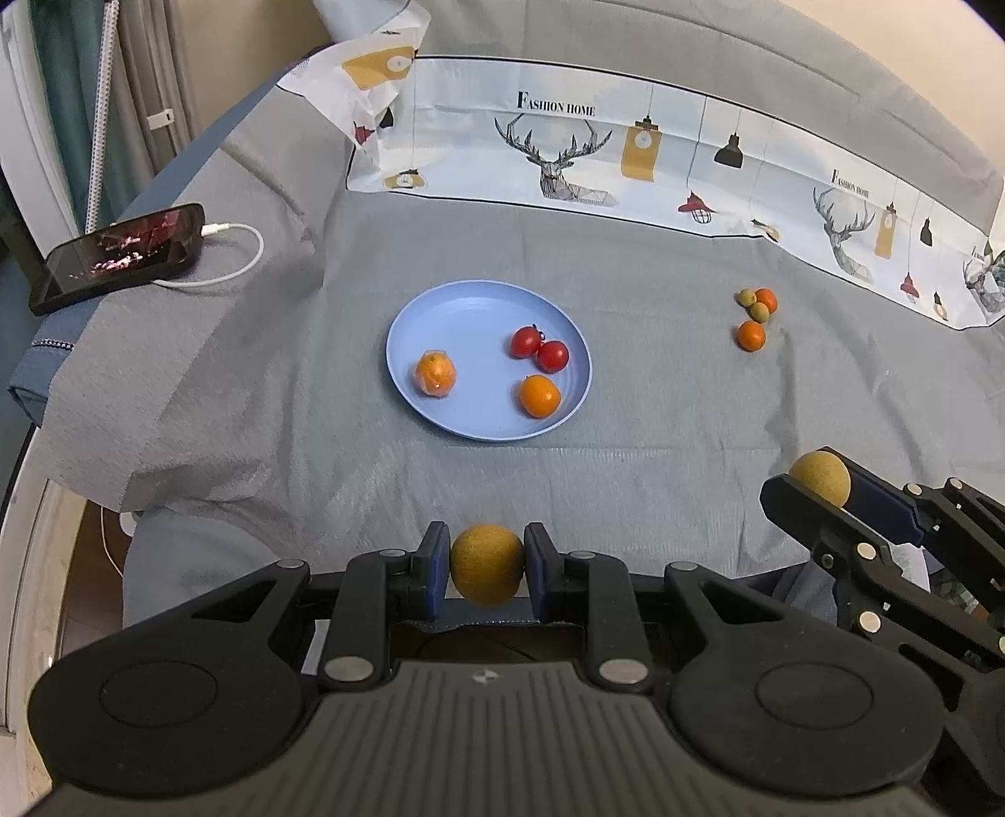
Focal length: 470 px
- If the photo were a map with north at the top, would the round yellow-brown fruit at pixel (487,554) be north of the orange fruit at pixel (539,395)?
= no
- Which would you need a bigger bag to carry, the blue plate at pixel (465,318) or the orange fruit at pixel (539,395)?
= the blue plate
- Suppose the image is mirrored top-to-bottom; is the orange fruit at pixel (539,395) then positioned lower in it than the round yellow-brown fruit at pixel (487,554)?
= yes
- If every pixel's y were replaced by height minus y, which side would the grey cloth at pixel (249,404) land on, right or left?
= left
